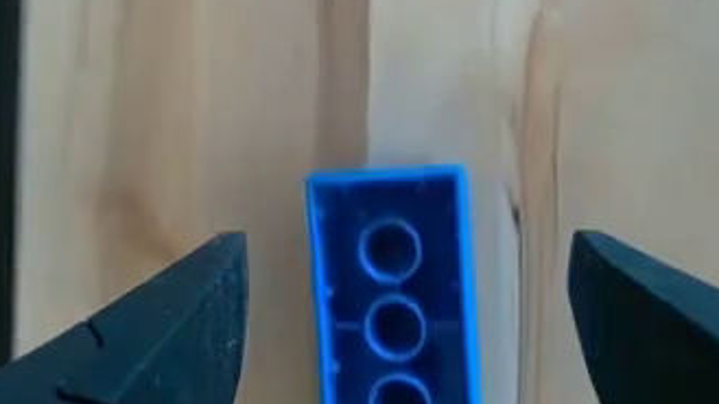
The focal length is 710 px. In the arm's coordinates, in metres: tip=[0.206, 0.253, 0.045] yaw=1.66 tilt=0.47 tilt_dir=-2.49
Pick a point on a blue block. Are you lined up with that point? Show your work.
Blue block: at (387, 215)
Going straight down, the gripper lands at: (440, 243)
Offset right in the image ≈ -0.010 m
Offset up in the image ≈ 0.005 m
Image right, in the arm's axes = (cos(yaw), sin(yaw)) = (cos(1.66), sin(1.66)) = (-0.089, 0.996)
Image up, in the arm's axes = (-sin(yaw), cos(yaw)) = (-0.996, -0.089)
Move = offset right · image right + offset up · image up = -0.010 · (-0.089, 0.996) + 0.005 · (-0.996, -0.089) = (-0.004, -0.010) m
Goal = tip + move = (0.206, 0.253) + (-0.004, -0.010) = (0.202, 0.243) m
Length of the move = √((-0.004)² + (-0.010)²) = 0.011 m
Lined up (within 0.02 m)? 0.011 < 0.02, so yes
